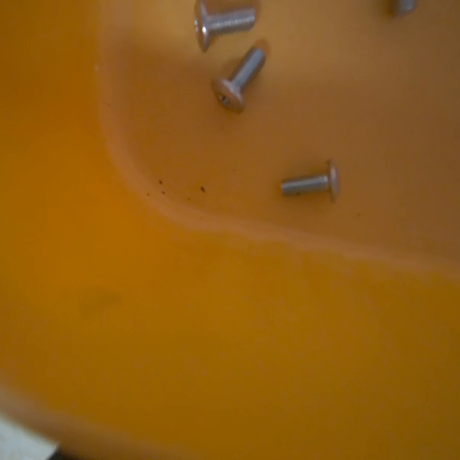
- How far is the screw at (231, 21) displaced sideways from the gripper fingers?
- right: 0.4 inches
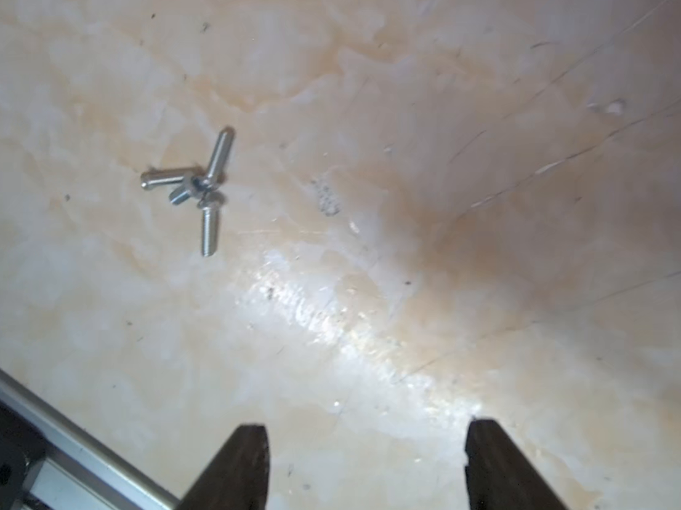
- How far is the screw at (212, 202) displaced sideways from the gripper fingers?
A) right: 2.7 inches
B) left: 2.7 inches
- B
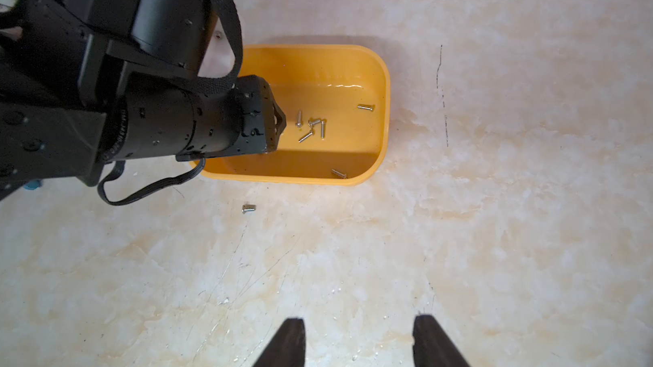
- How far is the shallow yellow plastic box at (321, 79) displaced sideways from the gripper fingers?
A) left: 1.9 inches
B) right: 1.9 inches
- A
